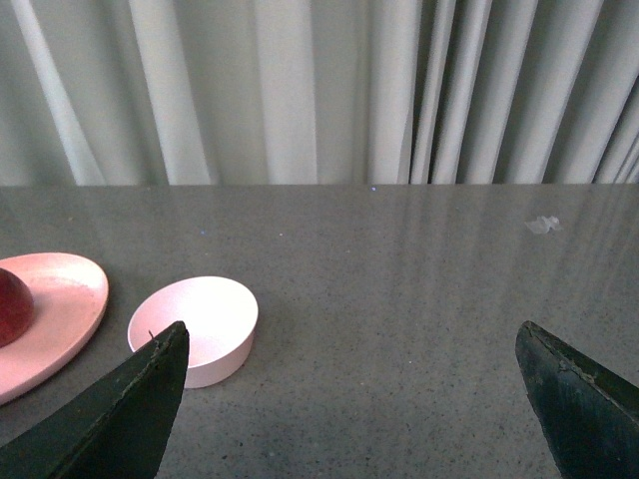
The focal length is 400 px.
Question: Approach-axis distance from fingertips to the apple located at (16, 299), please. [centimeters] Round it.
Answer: 24

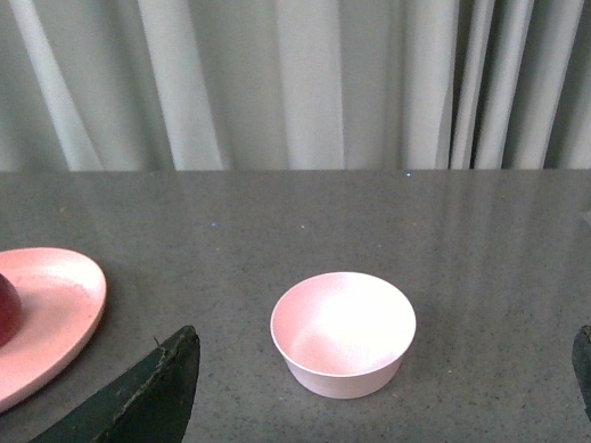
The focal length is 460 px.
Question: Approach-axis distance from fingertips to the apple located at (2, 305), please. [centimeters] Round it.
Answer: 24

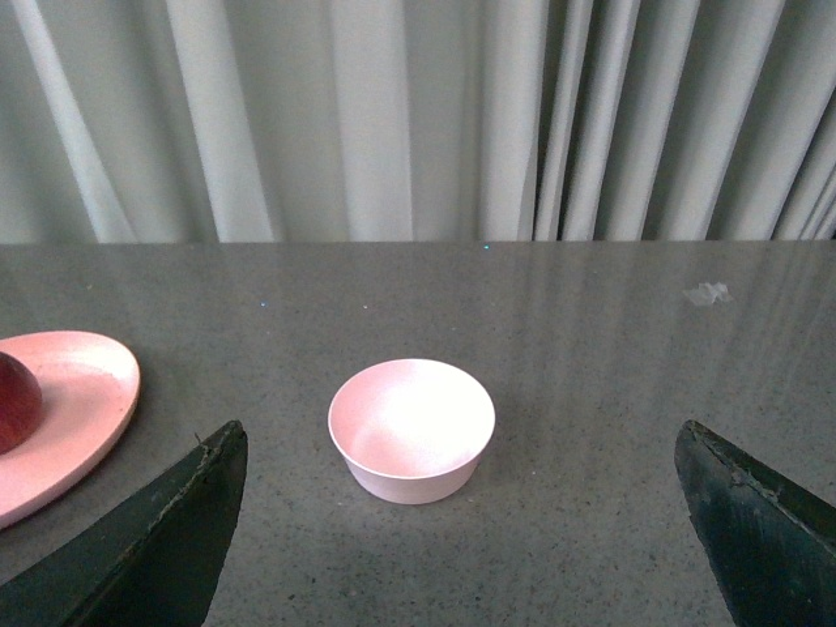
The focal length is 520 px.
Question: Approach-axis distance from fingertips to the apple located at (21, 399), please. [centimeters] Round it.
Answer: 24

